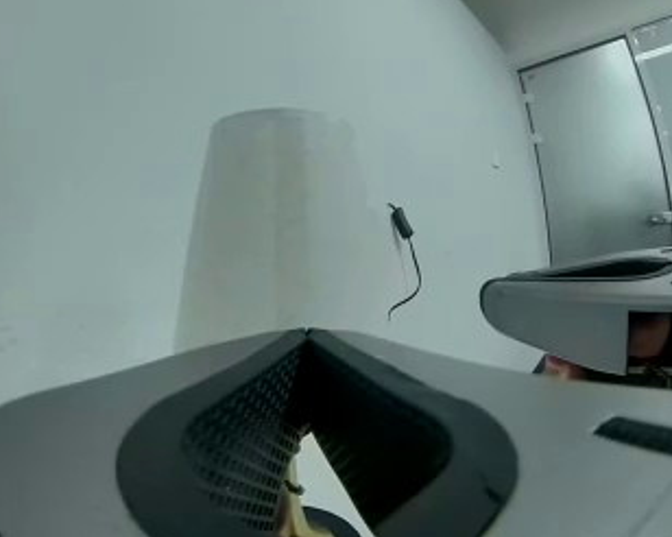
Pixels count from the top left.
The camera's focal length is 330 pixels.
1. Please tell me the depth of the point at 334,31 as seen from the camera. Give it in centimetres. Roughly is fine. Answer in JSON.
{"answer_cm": 79}
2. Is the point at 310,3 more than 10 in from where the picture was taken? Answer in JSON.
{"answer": true}
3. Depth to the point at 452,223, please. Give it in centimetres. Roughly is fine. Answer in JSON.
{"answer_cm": 126}
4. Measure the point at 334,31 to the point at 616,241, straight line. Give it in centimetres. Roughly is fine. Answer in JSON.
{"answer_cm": 274}
